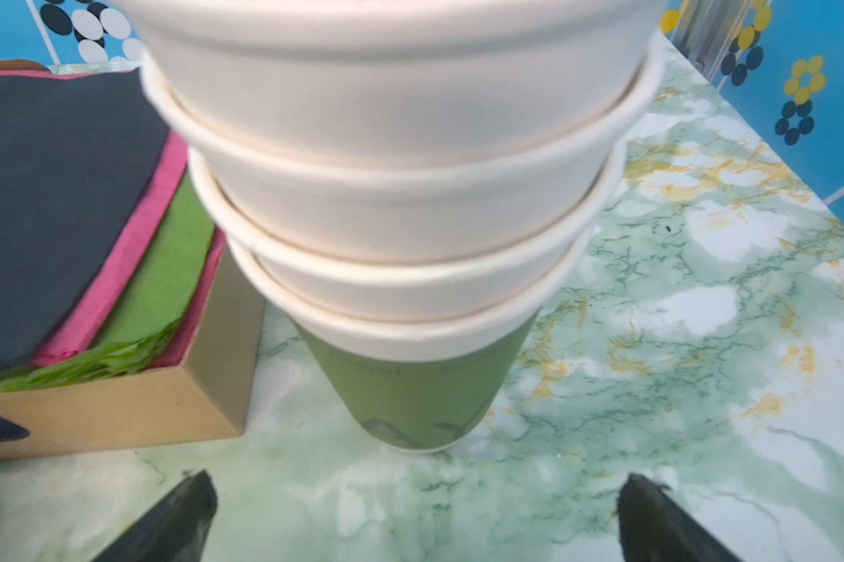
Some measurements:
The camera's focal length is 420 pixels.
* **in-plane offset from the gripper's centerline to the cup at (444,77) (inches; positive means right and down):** 0.2, -3.3
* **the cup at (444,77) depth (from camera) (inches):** 1.7
